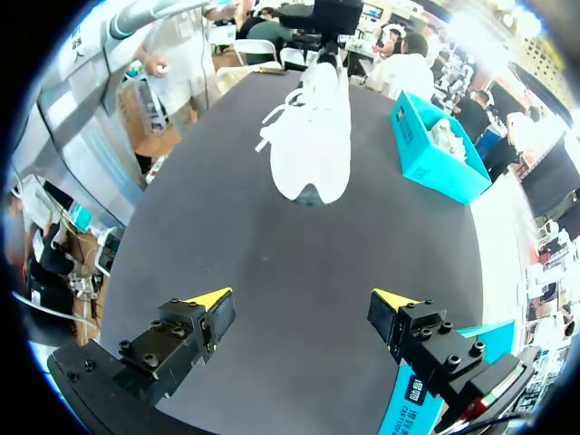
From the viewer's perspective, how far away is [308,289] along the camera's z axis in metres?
0.318

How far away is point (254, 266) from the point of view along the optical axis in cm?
32.2

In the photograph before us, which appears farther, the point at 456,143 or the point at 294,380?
the point at 456,143

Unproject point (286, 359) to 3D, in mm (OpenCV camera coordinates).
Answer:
(-27, 227, 259)

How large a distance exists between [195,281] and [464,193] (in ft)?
2.482

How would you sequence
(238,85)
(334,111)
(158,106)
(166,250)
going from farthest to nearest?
(158,106), (238,85), (166,250), (334,111)

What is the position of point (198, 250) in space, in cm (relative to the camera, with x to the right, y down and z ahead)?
(-19.6, 5.2, 31.6)

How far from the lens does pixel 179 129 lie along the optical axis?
0.877 m

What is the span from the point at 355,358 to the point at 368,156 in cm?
49.1

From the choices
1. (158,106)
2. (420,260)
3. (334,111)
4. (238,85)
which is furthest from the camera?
(158,106)

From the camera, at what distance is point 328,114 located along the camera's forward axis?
0.627ft

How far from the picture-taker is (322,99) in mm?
193

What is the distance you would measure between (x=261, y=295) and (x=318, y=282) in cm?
10.2

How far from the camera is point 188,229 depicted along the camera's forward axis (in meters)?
0.330

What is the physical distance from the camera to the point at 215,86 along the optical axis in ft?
2.687

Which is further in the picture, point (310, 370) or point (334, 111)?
point (310, 370)

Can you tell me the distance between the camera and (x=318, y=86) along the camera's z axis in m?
0.199

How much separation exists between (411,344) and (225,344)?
306mm

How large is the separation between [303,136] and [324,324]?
0.950 feet

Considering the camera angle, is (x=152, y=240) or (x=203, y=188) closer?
(x=152, y=240)

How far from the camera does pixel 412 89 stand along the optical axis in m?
0.807

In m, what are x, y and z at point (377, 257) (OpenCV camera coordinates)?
(0.151, 0.071, 0.362)

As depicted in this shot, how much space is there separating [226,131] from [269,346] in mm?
527
